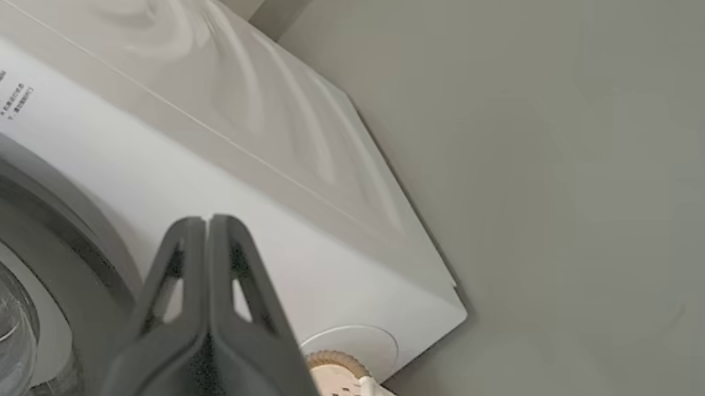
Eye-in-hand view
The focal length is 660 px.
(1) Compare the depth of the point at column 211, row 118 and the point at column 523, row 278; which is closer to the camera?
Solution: The point at column 211, row 118.
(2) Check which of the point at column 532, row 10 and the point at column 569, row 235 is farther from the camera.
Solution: The point at column 532, row 10.
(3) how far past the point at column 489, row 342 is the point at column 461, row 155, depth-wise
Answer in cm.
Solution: About 14.6 centimetres.
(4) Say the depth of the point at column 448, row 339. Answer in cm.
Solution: About 68.6 centimetres.
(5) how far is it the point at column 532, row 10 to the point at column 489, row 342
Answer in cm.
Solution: About 40.7 centimetres.
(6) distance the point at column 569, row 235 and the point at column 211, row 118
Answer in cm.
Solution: About 34.7 centimetres.
